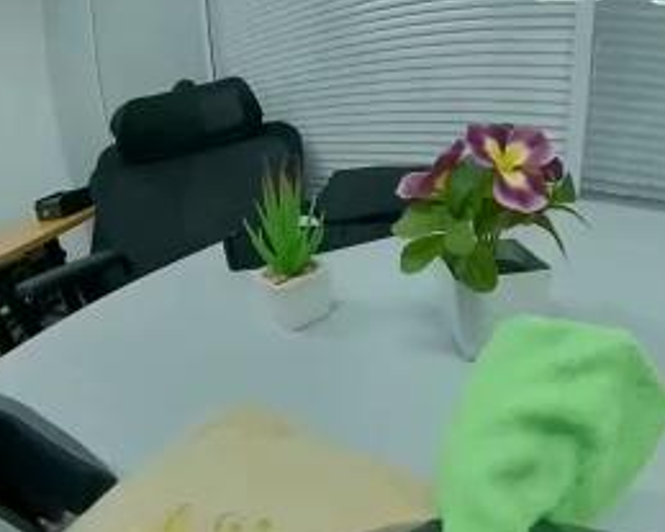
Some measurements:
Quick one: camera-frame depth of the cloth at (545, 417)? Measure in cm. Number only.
9.0

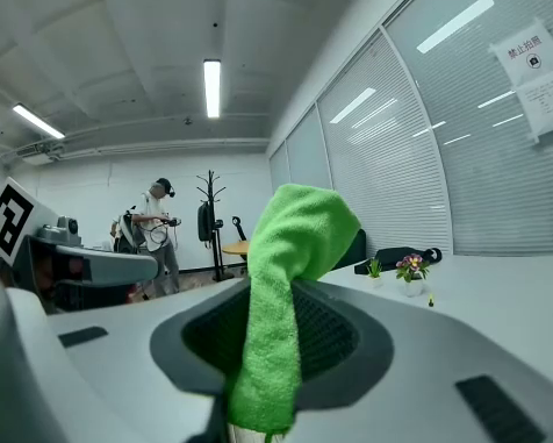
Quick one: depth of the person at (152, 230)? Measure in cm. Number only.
176.1

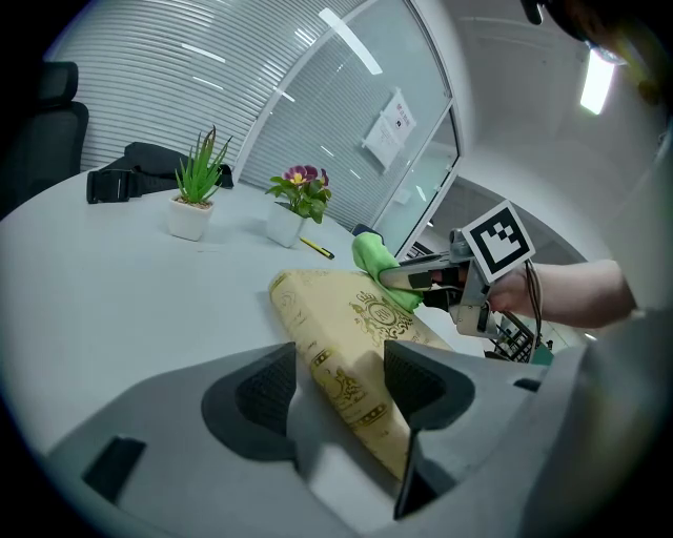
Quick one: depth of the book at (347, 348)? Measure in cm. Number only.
10.0

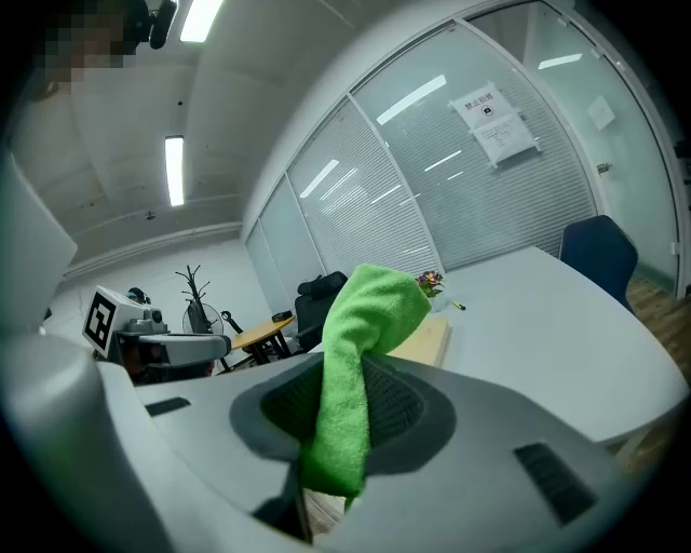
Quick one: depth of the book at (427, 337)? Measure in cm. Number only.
36.0

